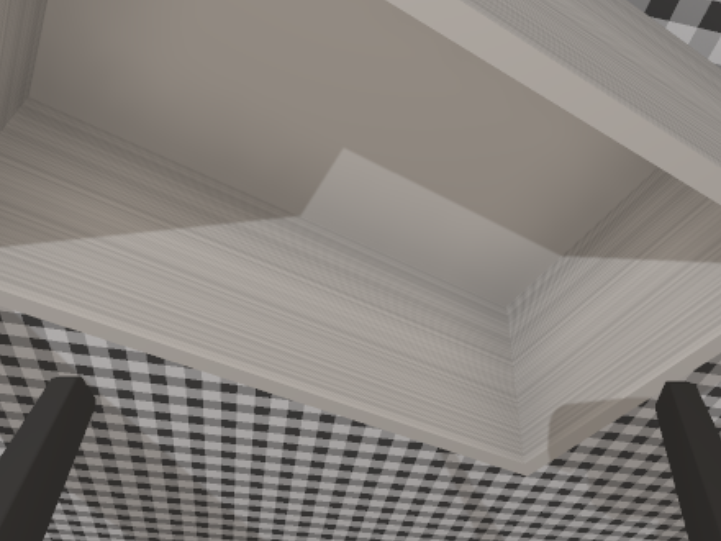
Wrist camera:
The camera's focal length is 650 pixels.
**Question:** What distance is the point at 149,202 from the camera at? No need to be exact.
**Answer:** approximately 23 cm

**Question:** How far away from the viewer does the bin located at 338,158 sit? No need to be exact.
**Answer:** approximately 24 cm

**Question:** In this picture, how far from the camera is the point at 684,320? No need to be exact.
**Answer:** approximately 19 cm

